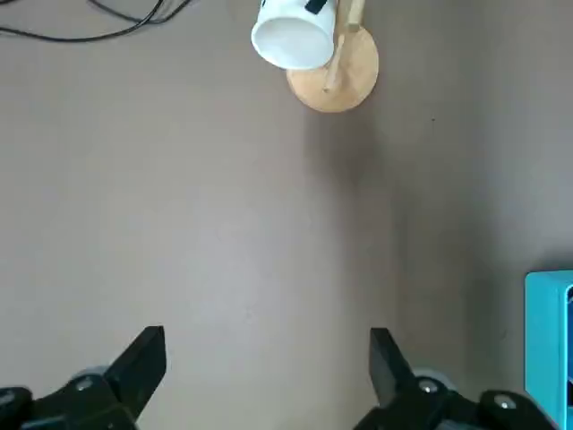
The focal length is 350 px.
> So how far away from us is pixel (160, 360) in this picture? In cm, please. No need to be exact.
14cm, roughly.
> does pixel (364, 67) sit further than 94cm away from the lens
No.
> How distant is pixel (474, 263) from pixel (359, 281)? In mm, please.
approx 201mm
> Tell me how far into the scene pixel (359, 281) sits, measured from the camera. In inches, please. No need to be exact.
Looks like 24in.
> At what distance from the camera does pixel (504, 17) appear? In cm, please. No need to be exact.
About 56cm.
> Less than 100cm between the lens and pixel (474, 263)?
Yes.
